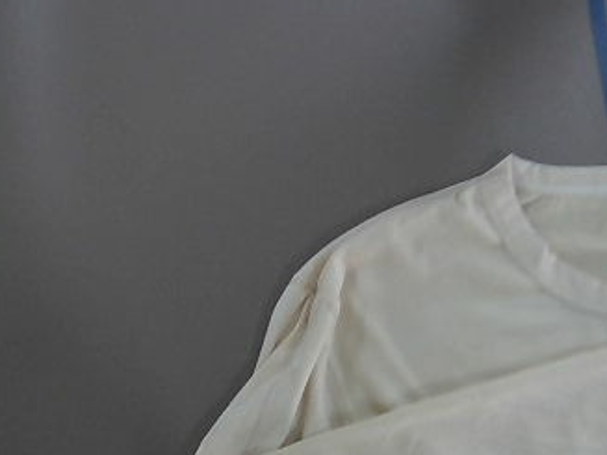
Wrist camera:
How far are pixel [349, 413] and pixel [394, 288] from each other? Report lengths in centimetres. 7.4 cm
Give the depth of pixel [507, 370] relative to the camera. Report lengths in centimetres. 47.7 cm
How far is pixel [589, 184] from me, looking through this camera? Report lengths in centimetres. 50.4 cm
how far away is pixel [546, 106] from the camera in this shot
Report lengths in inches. 20.3 in
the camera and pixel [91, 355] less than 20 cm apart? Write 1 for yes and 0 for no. 0
